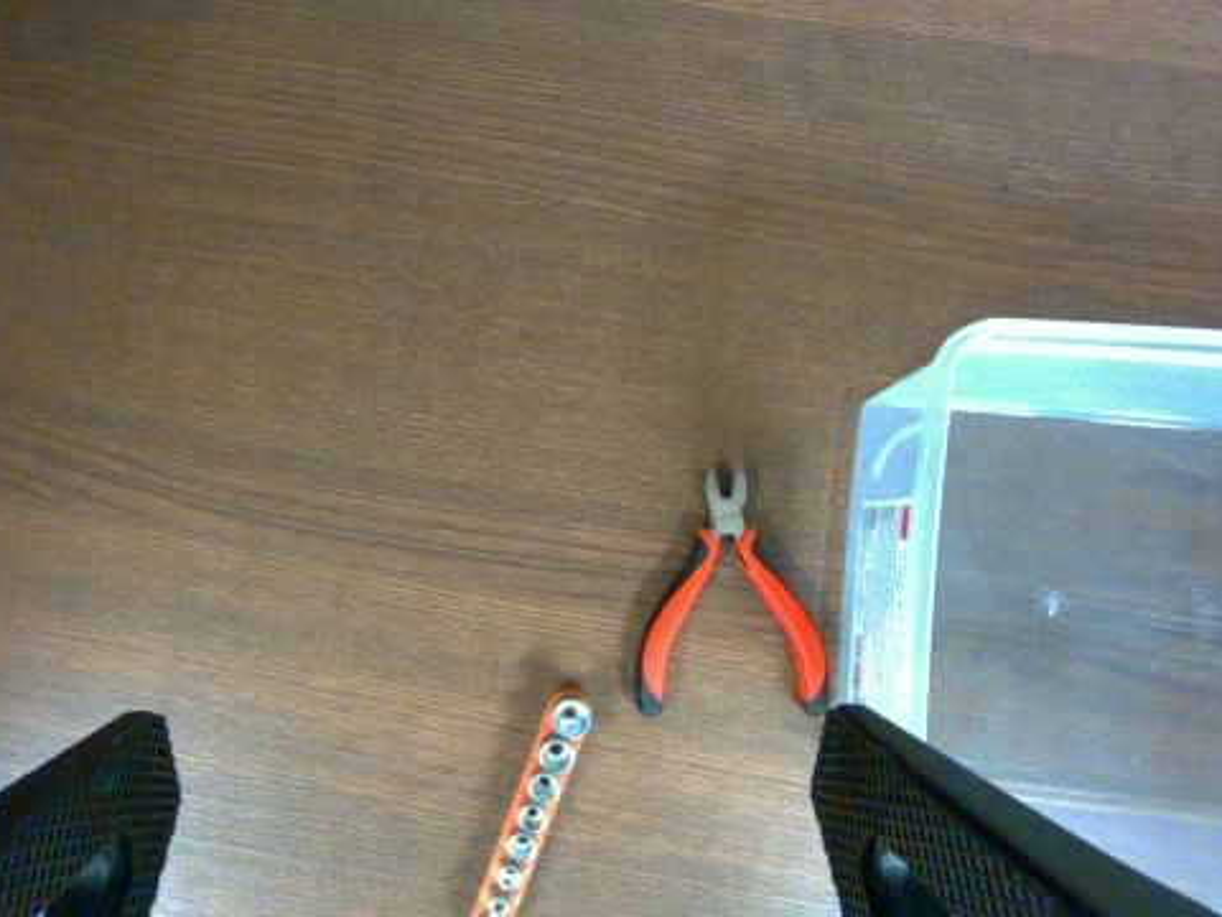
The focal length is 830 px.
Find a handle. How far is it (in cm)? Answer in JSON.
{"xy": [683, 594], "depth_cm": 34.9}
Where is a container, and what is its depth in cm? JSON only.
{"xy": [1078, 638], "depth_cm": 34.9}
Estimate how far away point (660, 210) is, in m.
0.375
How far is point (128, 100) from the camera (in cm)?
39.3
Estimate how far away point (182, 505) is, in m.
0.375
